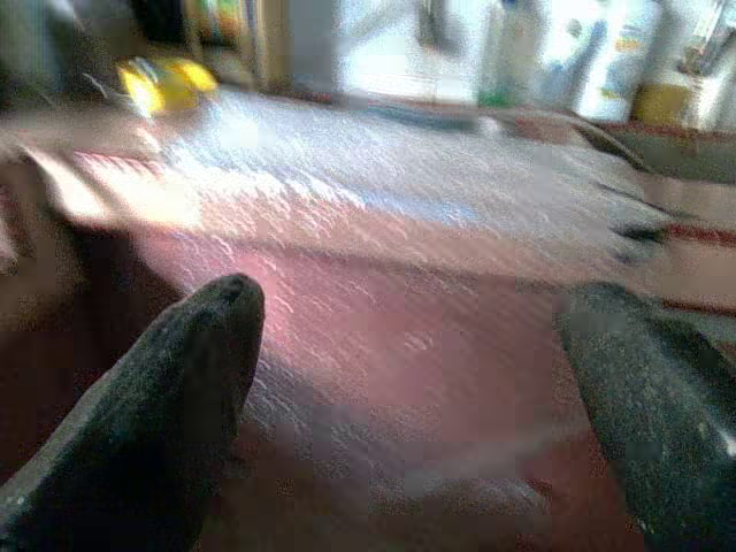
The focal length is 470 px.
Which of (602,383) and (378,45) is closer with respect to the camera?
(602,383)

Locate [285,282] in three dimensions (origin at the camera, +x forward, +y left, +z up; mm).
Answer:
(481, 81, -12)

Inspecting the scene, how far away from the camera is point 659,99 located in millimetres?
803

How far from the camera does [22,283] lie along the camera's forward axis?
50.2cm

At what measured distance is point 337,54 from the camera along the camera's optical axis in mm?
881

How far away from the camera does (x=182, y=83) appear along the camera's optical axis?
570mm

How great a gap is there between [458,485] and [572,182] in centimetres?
39.0

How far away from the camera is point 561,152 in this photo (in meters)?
0.49

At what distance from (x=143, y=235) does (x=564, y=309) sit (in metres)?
0.53

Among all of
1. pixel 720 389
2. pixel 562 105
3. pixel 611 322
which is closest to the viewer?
pixel 720 389

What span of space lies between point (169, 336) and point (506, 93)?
2.831 feet

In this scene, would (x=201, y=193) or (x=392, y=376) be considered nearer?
(x=201, y=193)

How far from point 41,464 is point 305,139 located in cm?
45.7

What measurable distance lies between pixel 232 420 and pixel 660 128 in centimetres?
93.8

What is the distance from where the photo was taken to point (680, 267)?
15.85 inches

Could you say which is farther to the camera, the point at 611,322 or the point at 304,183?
the point at 304,183

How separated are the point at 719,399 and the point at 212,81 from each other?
2.190ft

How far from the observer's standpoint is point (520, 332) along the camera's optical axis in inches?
18.06

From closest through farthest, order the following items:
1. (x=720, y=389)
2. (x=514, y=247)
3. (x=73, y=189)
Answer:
(x=720, y=389) < (x=514, y=247) < (x=73, y=189)

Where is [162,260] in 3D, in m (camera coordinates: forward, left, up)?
(0.550, 0.240, 0.012)

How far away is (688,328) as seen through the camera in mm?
74

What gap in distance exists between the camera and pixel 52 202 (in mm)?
501

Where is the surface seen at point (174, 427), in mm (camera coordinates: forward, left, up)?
(63, 26, -21)
